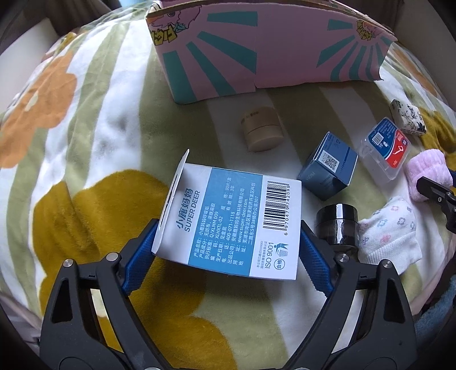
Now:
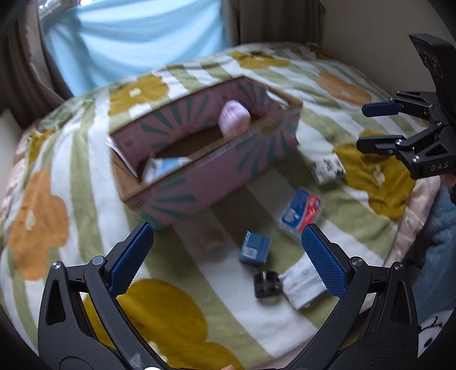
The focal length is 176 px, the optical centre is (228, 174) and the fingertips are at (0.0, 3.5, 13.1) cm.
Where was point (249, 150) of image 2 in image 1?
[338, 40]
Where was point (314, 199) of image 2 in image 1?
[401, 136]
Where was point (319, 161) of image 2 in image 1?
[403, 103]
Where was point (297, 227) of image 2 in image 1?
[385, 157]
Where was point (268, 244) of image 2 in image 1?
[355, 161]
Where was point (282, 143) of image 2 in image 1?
[368, 64]
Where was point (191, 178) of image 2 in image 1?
[263, 23]
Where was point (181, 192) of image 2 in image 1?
[240, 40]
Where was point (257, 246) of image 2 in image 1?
[340, 157]
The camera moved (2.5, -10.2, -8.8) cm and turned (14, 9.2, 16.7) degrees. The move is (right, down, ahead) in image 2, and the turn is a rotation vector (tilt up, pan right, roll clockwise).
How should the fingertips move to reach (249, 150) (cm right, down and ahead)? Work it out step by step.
In image 1: (338, 40)
Lens distortion: too large to triangulate
Depth ≈ 25.4 cm
Right of the camera = (x − centre x) × depth / focal length = (249 − 228) × 25.4 / 176 = 3.0 cm
Down from the camera = (y − centre y) × depth / focal length = (150 − 174) × 25.4 / 176 = -3.5 cm
Offset = (right, down, depth) − fingertips = (3.0, -3.5, 25.4) − (0.0, 3.5, 13.1) = (3.0, -7.0, 12.3) cm
Between the fingers? no
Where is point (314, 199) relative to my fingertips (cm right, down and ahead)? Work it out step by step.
In image 1: (401, 136)
Lens distortion: too large to triangulate
Depth ≈ 25.3 cm
Right of the camera ≈ 13.7 cm
Down from the camera ≈ 4.0 cm
Offset = (right, down, depth) − fingertips = (13.7, 4.0, 25.3) − (0.0, 3.5, 13.1) = (13.7, 0.5, 12.2) cm
Between the fingers? no
